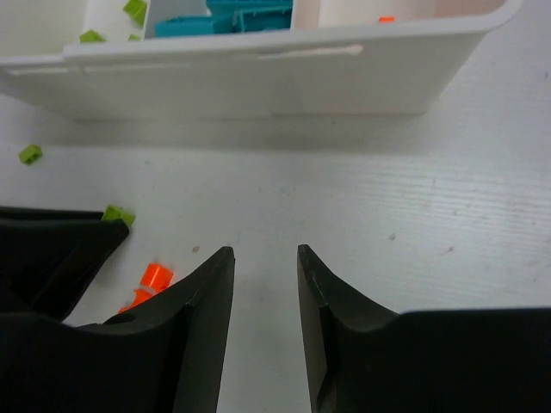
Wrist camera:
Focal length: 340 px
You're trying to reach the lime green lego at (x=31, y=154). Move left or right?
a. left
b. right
a
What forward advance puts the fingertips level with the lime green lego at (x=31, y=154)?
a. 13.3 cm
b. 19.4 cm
a
